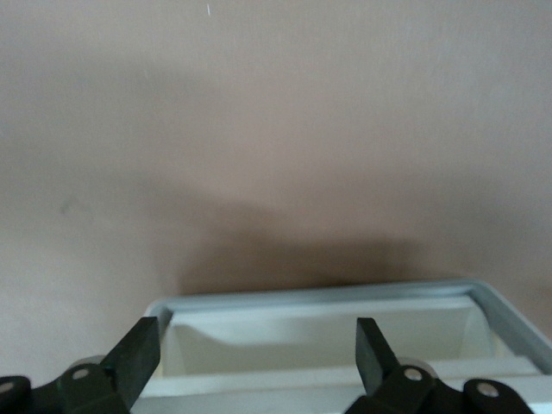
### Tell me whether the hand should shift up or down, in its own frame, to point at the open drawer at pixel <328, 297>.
down

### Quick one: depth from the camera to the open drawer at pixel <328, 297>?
roughly 27.9 cm

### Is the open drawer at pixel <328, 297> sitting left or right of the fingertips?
right

